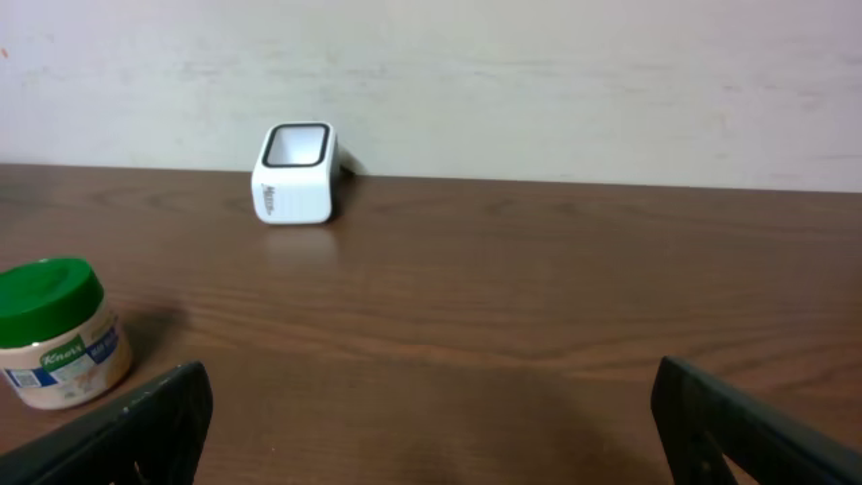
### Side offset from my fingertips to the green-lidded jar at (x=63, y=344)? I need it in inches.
left 9.0 inches

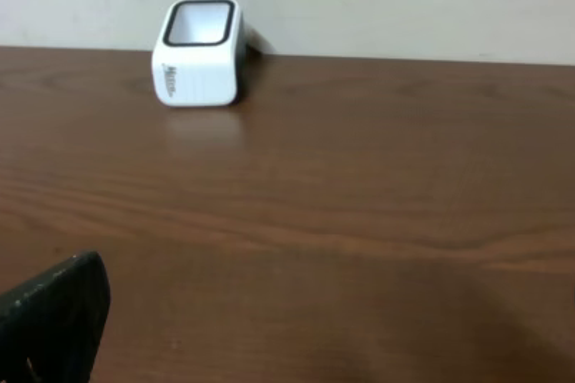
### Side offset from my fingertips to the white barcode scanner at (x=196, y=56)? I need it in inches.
left 5.8 inches

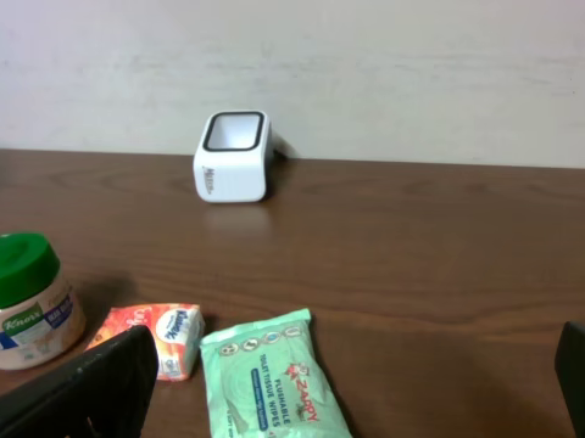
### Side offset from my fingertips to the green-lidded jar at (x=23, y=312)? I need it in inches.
left 9.0 inches

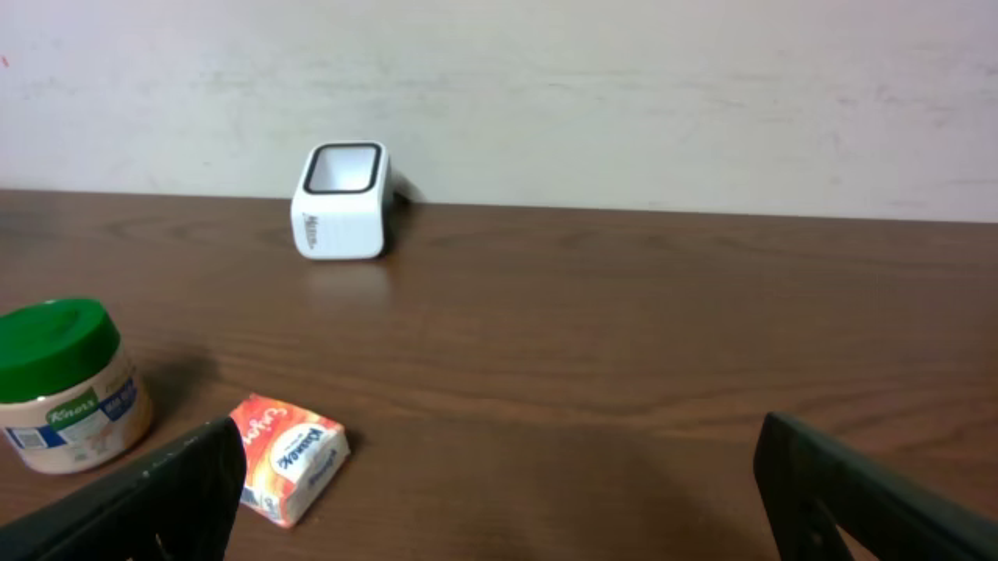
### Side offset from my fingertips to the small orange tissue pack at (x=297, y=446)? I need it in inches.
left 4.2 inches

